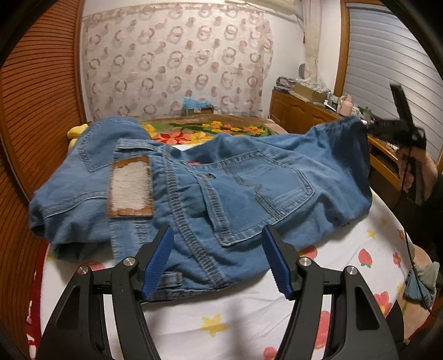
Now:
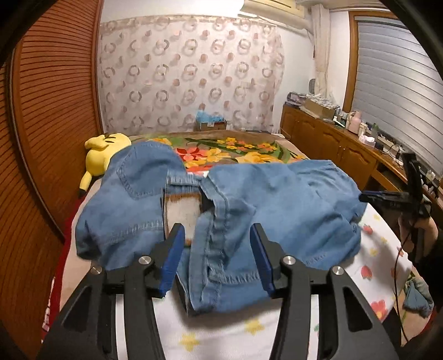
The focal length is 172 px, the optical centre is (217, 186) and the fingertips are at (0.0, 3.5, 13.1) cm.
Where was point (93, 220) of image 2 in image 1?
[43, 193]
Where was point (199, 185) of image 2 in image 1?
[150, 148]
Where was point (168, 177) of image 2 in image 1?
[118, 143]
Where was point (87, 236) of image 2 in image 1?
[35, 208]
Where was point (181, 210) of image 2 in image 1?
[128, 175]
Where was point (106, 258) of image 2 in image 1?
[52, 232]
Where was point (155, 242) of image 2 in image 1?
[97, 212]
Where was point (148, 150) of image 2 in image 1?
[111, 124]
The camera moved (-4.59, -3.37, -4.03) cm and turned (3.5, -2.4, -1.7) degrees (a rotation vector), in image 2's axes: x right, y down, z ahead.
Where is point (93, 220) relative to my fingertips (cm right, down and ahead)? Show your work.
Same point in image 1: (43, 193)
Lens distortion: too large to triangulate
Estimated depth ≈ 16.8 cm
Right of the camera ≈ -15.1 cm
Down from the camera ≈ 4.1 cm
Offset = (right, down, depth) − fingertips = (-15.1, 4.1, 16.8) − (0.0, 3.5, 13.1) = (-15.1, 0.6, 3.7) cm
If I closed now, would that point be between the fingertips? no
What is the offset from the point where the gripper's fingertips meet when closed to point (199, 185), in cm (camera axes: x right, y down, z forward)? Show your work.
Same point in image 1: (150, 148)
Lens distortion: too large to triangulate
Estimated depth ≈ 22.9 cm
Right of the camera = (x − centre x) × depth ÷ focal length = (199 − 217) × 22.9 ÷ 172 = -2.4 cm
Down from the camera = (y − centre y) × depth ÷ focal length = (185 − 186) × 22.9 ÷ 172 = -0.1 cm
Offset = (right, down, depth) − fingertips = (-2.4, -0.1, 22.9) − (0.0, 3.5, 13.1) = (-2.4, -3.6, 9.8) cm
If I closed now, would that point be between the fingertips? no
